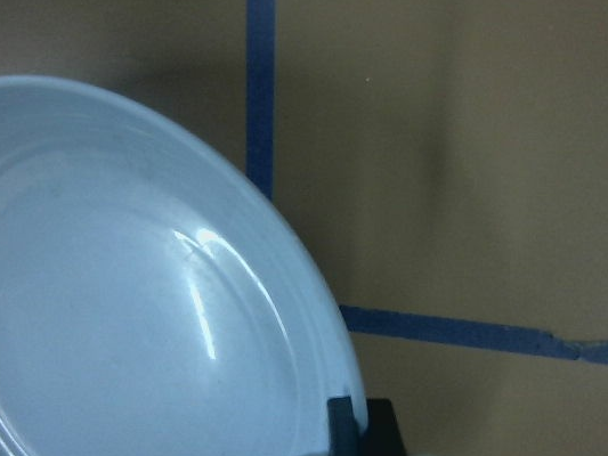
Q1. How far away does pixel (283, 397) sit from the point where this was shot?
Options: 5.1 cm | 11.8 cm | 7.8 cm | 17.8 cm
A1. 17.8 cm

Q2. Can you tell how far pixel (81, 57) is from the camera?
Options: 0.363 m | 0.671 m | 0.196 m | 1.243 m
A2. 0.196 m

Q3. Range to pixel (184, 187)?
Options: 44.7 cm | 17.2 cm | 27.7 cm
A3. 17.2 cm

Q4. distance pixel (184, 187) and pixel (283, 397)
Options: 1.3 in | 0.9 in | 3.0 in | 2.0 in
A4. 3.0 in

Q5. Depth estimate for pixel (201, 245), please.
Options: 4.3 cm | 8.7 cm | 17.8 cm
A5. 17.8 cm

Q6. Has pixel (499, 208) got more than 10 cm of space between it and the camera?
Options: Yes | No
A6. Yes

